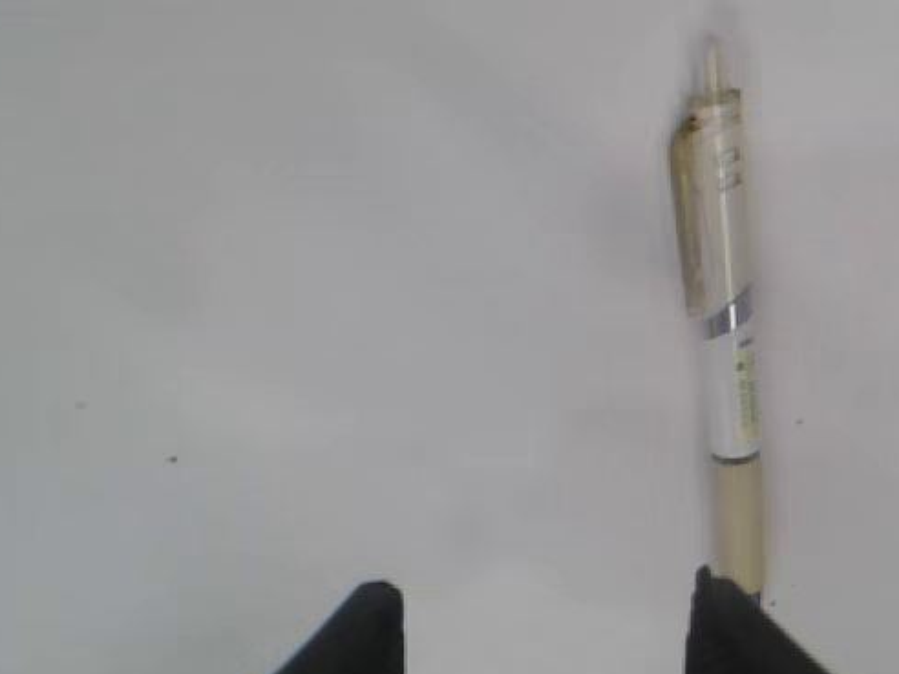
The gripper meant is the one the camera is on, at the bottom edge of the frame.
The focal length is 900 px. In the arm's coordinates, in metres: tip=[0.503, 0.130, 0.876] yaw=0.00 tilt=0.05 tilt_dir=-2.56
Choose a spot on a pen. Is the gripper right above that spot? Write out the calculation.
Pen: pixel (708, 137)
Spot straight below the gripper: (561, 369)
Error right in the image ≈ 0.029 m
Error up in the image ≈ 0.055 m
Image right, in the arm's axes = (cos(yaw), sin(yaw)) = (cos(0.00), sin(0.00)) = (1.000, 0.000)
Image up, in the arm's axes = (-sin(yaw), cos(yaw)) = (0.000, 1.000)
Move = error right × image right + error up × image up = 0.029 × (1.000, 0.000) + 0.055 × (0.000, 1.000) = (0.029, 0.055) m
Goal = tip + move = (0.503, 0.130) + (0.029, 0.055) = (0.532, 0.185) m
Length of the move = √(0.029² + 0.055²) = 0.062 m
Lined up (within 0.02 m)? 0.062 ≥ 0.02, so no
